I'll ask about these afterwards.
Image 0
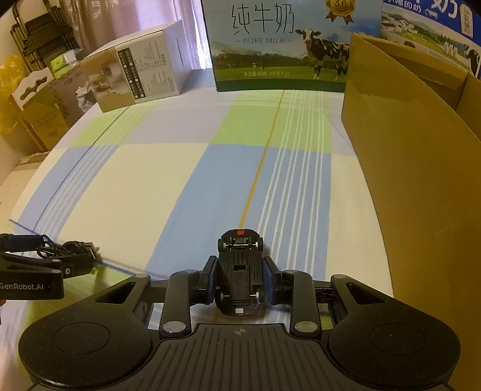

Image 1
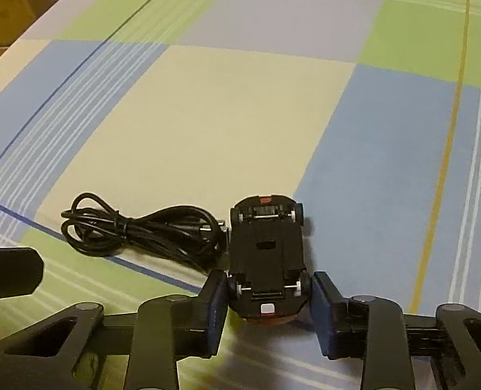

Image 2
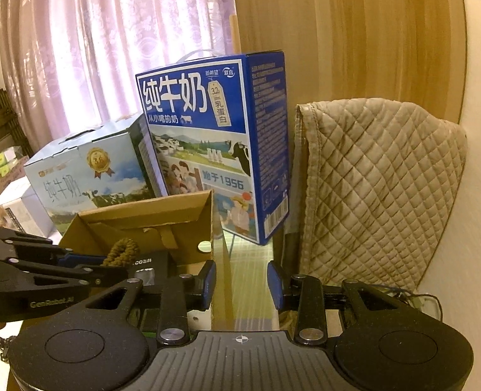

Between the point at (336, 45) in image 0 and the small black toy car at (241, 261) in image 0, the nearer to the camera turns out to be the small black toy car at (241, 261) in image 0.
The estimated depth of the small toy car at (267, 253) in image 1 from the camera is 5.8 inches.
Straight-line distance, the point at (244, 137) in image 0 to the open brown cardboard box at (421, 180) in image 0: 8.1 inches.
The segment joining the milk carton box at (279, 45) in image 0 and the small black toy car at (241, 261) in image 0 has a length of 12.5 inches.
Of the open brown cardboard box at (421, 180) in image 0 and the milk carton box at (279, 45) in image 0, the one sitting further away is the milk carton box.
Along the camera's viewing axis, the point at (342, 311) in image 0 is 2.7 inches out.
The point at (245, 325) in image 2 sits 10.6 inches from the camera.
